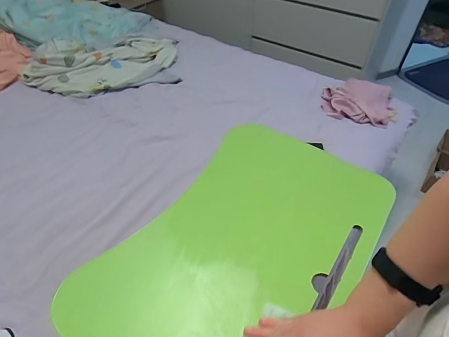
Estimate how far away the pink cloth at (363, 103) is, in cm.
120.4
